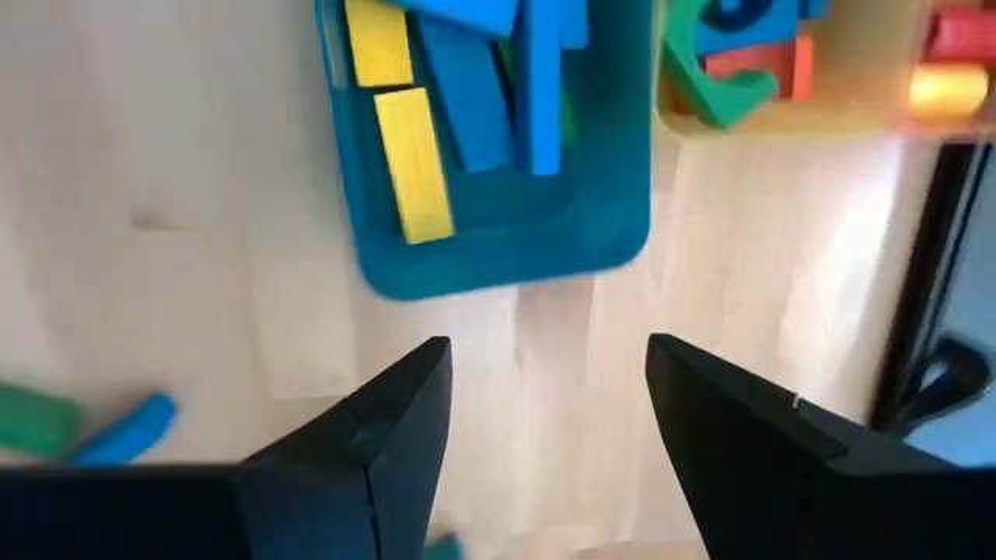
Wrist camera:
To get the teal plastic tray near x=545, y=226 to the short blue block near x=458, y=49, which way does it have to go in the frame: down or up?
up

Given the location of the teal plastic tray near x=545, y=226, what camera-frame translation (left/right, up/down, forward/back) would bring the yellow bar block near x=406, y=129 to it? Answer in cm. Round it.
right 7 cm / down 4 cm / forward 3 cm

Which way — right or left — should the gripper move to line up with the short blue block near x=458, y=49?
left

